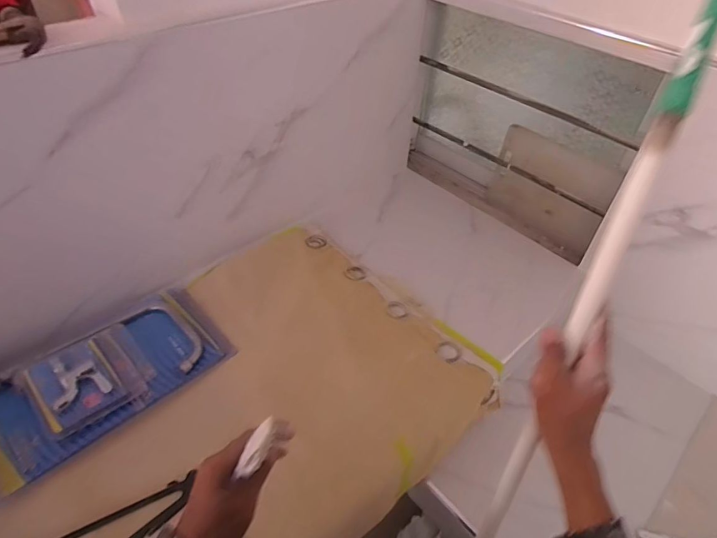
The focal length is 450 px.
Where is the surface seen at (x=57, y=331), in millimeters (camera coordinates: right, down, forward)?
(-586, 123, 898)

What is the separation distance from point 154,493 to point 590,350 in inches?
26.96

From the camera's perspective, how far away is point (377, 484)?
738mm

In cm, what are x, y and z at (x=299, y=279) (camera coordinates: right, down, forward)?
(-13.0, 2.3, 100.7)

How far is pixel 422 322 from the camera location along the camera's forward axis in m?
0.952

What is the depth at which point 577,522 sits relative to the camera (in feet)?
1.337

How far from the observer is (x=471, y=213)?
1.250 m

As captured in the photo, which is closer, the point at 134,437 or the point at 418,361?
the point at 134,437

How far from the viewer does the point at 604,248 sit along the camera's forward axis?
16.59 inches

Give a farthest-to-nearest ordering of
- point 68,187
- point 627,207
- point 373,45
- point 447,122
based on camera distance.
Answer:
1. point 447,122
2. point 373,45
3. point 68,187
4. point 627,207

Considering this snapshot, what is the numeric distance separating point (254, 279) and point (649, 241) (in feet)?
2.903

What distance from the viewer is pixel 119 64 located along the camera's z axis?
701mm

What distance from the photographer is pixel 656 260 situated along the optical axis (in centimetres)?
96.7

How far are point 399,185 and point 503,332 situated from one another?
1.983 feet

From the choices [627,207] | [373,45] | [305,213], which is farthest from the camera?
[305,213]

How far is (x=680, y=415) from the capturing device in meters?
0.930

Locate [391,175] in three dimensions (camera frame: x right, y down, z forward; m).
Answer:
(0.101, -0.287, 1.375)

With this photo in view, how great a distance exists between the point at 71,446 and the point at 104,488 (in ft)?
0.330

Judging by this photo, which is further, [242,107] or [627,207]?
[242,107]

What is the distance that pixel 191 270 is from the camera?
3.380ft

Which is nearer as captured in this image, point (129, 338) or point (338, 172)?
point (129, 338)

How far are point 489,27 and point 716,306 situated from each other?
87.5 centimetres

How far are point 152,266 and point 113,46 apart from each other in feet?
1.443
